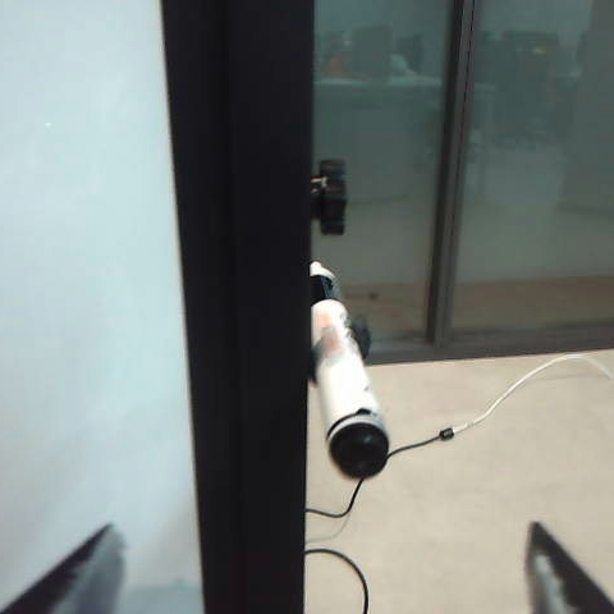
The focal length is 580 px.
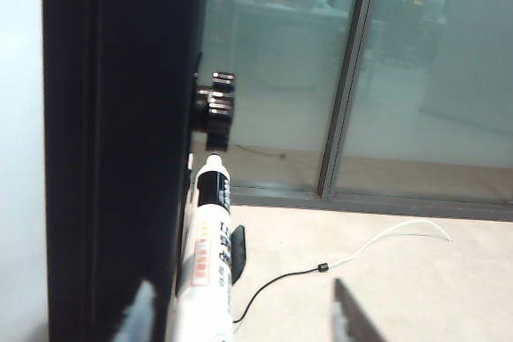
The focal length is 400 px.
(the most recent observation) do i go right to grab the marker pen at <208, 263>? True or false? false
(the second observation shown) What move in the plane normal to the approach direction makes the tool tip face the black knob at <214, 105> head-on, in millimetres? 9 millimetres left, 32 millimetres up
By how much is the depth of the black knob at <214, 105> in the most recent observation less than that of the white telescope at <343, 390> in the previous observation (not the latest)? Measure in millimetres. 53 millimetres
